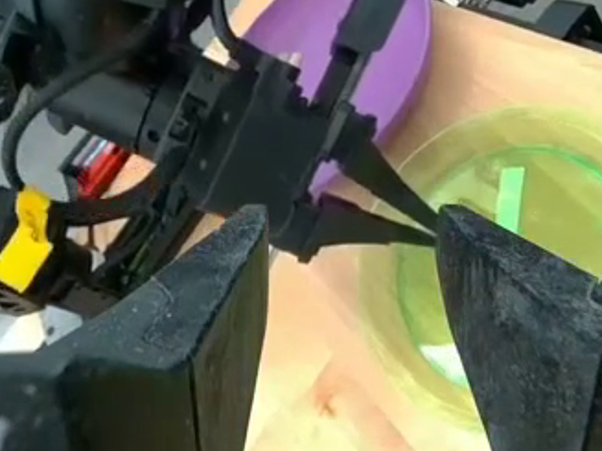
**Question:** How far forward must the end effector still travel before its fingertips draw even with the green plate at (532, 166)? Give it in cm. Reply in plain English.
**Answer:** The approach depth from the fingertips to the green plate at (532, 166) is about 18.0 centimetres.

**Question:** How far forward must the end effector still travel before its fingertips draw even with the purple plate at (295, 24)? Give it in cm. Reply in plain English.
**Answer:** The approach depth from the fingertips to the purple plate at (295, 24) is about 35.2 centimetres.

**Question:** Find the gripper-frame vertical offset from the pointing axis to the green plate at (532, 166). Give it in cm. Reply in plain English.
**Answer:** For the arm to point straight at the green plate at (532, 166), its up/down shift in gripper coordinates is 6.0 centimetres down.

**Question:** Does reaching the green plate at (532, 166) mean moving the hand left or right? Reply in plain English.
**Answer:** In this image, the green plate at (532, 166) sits on the gripper's right.

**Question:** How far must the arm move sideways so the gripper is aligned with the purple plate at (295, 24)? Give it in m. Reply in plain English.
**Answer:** Laterally, the purple plate at (295, 24) lies away from the gripper tips by 0.017 metres left.

